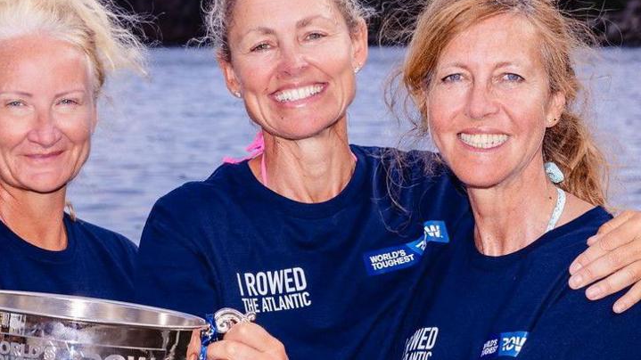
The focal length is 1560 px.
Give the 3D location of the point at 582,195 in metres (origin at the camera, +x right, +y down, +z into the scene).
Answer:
(0.51, 0.03, 3.10)

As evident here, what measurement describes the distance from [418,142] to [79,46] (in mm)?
814

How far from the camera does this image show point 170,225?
10.6 ft

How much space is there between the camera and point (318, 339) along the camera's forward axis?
3151mm

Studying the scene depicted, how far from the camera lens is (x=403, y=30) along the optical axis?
348cm

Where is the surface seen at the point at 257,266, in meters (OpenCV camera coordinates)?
(-0.13, 0.18, 3.19)

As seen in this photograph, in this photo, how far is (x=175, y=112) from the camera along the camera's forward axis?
125 ft

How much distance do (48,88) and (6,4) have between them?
0.23 meters

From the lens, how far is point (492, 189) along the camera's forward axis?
2.90 meters

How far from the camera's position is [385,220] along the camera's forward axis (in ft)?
10.8

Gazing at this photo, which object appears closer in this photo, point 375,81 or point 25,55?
point 25,55

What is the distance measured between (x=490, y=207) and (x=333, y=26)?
0.73 meters

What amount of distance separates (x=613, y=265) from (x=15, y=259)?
142cm

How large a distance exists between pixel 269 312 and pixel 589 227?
70 cm

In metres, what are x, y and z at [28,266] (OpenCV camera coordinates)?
(-0.65, 0.19, 3.45)

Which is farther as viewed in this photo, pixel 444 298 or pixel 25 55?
pixel 25 55

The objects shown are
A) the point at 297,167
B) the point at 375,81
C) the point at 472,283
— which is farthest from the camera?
the point at 375,81

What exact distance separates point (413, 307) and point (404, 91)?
0.48 m

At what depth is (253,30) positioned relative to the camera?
3435 mm

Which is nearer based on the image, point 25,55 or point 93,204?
point 25,55

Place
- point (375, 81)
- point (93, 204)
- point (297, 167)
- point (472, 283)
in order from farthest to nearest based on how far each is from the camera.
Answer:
point (375, 81) → point (93, 204) → point (297, 167) → point (472, 283)

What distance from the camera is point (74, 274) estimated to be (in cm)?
352

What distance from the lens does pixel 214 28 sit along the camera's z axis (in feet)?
12.0
